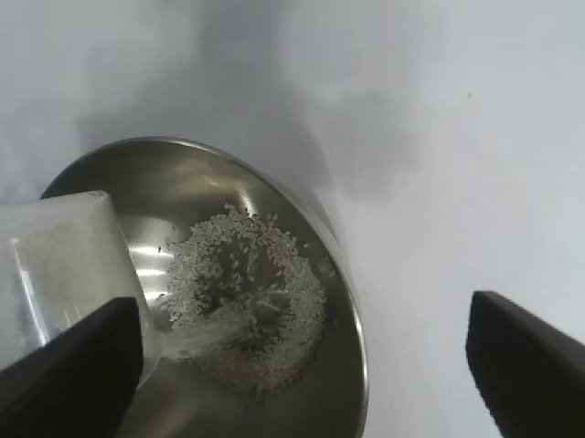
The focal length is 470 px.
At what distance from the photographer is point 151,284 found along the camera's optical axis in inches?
12.03

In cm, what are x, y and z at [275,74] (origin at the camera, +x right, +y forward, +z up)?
(-1.2, 29.2, 8.4)

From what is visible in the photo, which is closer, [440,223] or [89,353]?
[89,353]

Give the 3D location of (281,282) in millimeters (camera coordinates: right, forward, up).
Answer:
(-8, 284, -45)

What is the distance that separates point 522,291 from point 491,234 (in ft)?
0.114

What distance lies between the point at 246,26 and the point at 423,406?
25.4cm

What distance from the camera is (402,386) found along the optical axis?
0.280m

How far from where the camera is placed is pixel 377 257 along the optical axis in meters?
0.280

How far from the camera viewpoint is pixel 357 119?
10.96 inches

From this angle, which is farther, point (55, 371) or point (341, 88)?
point (341, 88)

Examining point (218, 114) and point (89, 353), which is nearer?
point (89, 353)

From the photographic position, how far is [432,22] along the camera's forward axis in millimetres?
263

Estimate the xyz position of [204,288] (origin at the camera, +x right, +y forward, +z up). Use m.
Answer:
(-0.058, 0.301, -0.051)

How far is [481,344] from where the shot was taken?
4.50 inches

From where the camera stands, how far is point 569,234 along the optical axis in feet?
0.819

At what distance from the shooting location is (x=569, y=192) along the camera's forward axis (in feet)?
0.816

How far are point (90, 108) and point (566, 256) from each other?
12.37 inches

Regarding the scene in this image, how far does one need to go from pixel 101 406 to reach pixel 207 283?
200 millimetres

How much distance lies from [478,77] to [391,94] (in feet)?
0.153

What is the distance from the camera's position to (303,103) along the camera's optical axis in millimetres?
287

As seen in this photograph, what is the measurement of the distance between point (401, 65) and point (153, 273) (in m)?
0.200
